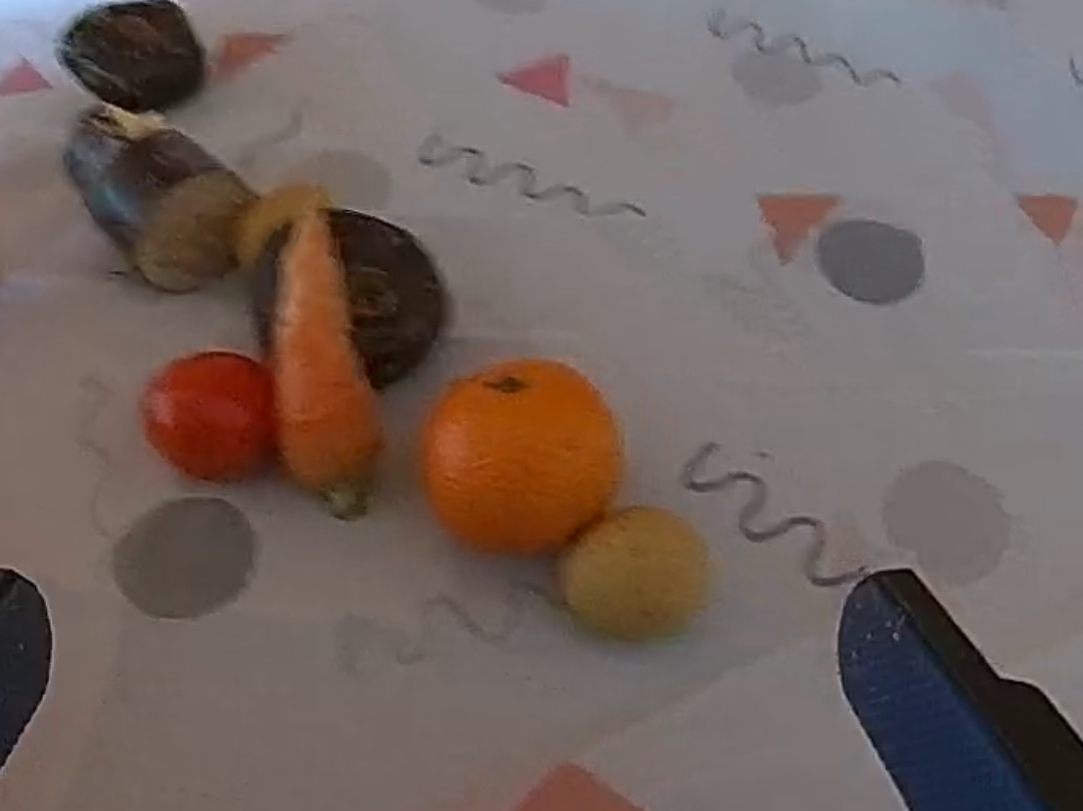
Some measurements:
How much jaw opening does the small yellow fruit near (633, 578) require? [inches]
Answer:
1.1
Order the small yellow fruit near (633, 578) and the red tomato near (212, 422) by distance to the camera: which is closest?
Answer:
small yellow fruit
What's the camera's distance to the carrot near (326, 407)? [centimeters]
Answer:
18.8
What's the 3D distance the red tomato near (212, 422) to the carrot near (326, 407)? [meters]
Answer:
0.024
